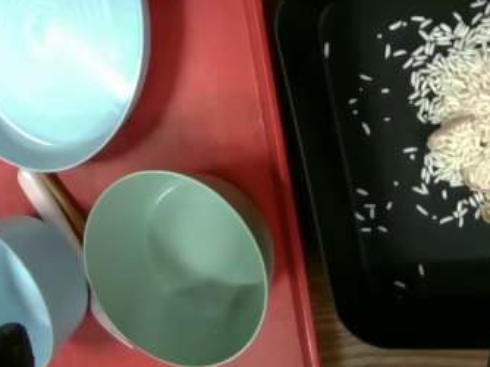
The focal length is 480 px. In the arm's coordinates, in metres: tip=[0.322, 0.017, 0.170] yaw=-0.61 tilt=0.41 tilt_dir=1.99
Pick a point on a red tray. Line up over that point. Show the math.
Red tray: at (203, 124)
Where the gripper would land: (375, 170)
Error right in the image ≈ -0.105 m
Error up in the image ≈ 0.021 m
Image right, in the arm's axes = (cos(yaw), sin(yaw)) = (cos(-0.61), sin(-0.61)) = (0.820, -0.573)
Image up, in the arm's axes = (-sin(yaw), cos(yaw)) = (0.573, 0.820)
Move = error right × image right + error up × image up = -0.105 × (0.820, -0.573) + 0.021 × (0.573, 0.820) = (-0.074, 0.077) m
Target = tip + move = (0.322, 0.017) + (-0.074, 0.077) = (0.248, 0.094) m
Length of the move = √((-0.074)² + 0.077²) = 0.107 m
Lined up before moving (within 0.02 m)? 0.107 ≥ 0.02, so no
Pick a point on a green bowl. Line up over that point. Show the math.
Green bowl: at (178, 235)
Where the gripper would land: (375, 170)
Error right in the image ≈ -0.124 m
Error up in the image ≈ -0.053 m
Image right, in the arm's axes = (cos(yaw), sin(yaw)) = (cos(-0.61), sin(-0.61)) = (0.820, -0.573)
Image up, in the arm's axes = (-sin(yaw), cos(yaw)) = (0.573, 0.820)
Move = error right × image right + error up × image up = -0.124 × (0.820, -0.573) + (-0.053) × (0.573, 0.820) = (-0.132, 0.028) m
Target = tip + move = (0.322, 0.017) + (-0.132, 0.028) = (0.190, 0.045) m
Length of the move = √((-0.132)² + 0.028²) = 0.135 m
Lined up before moving (within 0.02 m)? 0.135 ≥ 0.02, so no
